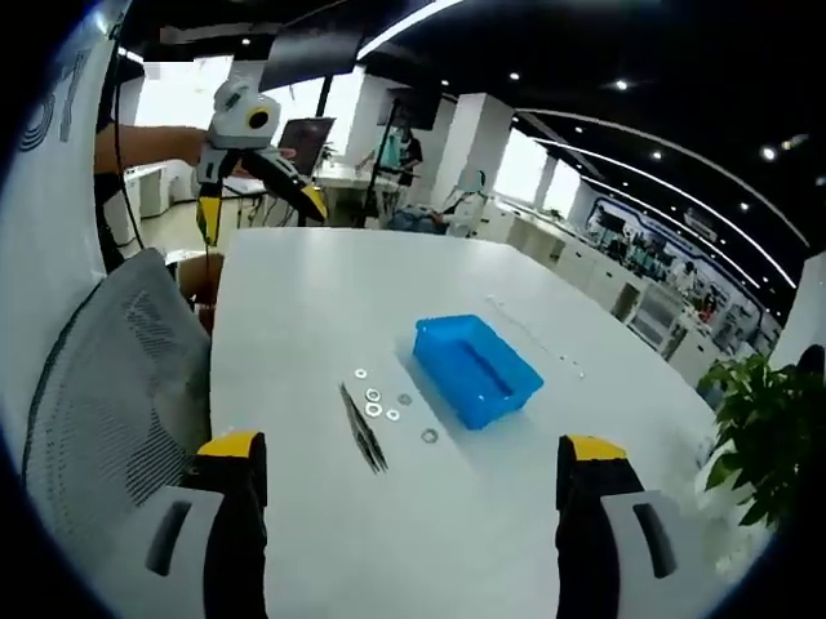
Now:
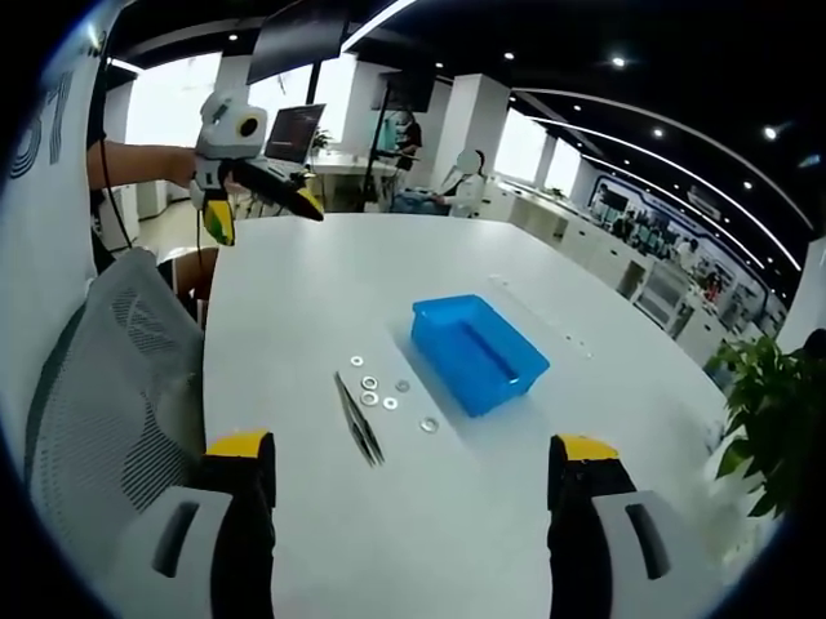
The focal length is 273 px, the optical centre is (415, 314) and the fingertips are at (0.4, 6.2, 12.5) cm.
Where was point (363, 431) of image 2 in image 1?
[368, 440]
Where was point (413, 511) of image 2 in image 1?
[416, 516]
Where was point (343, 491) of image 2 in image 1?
[349, 498]
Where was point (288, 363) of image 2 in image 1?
[293, 373]
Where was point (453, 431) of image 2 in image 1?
[452, 443]
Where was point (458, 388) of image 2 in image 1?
[457, 402]
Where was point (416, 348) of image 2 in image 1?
[417, 364]
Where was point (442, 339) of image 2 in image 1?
[442, 356]
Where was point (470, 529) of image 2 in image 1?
[470, 535]
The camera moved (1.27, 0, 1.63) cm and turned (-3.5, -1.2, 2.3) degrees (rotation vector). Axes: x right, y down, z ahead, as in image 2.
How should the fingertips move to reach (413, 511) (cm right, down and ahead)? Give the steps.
In image 1: (416, 516)
Lens distortion: too large to triangulate
Depth ≈ 19.8 cm
Right of the camera ≈ -0.1 cm
Down from the camera ≈ 17.6 cm
Offset = (right, down, depth) − fingertips = (-0.1, 17.6, 19.8) − (0.4, 6.2, 12.5) = (-0.5, 11.4, 7.3) cm
Between the fingers? no
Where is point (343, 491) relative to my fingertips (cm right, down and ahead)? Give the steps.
In image 1: (349, 498)
Lens distortion: too large to triangulate
Depth ≈ 20.0 cm
Right of the camera ≈ -6.3 cm
Down from the camera ≈ 15.8 cm
Offset = (right, down, depth) − fingertips = (-6.3, 15.8, 20.0) − (0.4, 6.2, 12.5) = (-6.7, 9.6, 7.5) cm
Between the fingers? no
